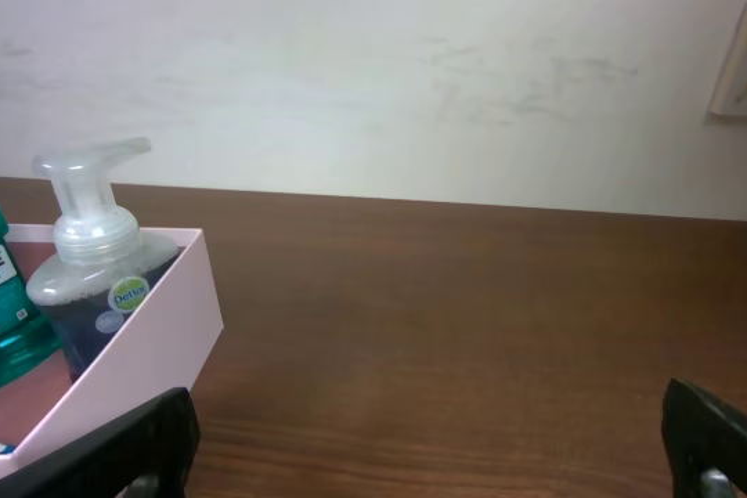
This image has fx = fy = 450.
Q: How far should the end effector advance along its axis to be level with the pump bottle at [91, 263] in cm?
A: The axial distance from the jaws to the pump bottle at [91, 263] is 15.5 centimetres.
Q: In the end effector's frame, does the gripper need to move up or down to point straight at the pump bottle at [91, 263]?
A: In the gripper's own frame, pointing straight at the pump bottle at [91, 263] requires the gripper to move down.
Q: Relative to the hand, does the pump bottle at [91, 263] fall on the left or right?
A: From the hand's current position, the pump bottle at [91, 263] is to the left.
